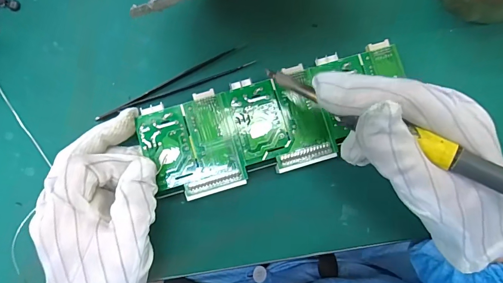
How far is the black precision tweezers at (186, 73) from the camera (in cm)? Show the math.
Opposite edges: (95, 120), (255, 61)
Actual span parallel to the image plane ≈ 13.4 cm
Apparent span = √((255 − 95)² + (120 − 61)²) = 171 px
Focal length ≈ 340 px
Depth = focal length × actual span ÷ apparent span = 340 × 13.4 ÷ 171 = 26.6 cm
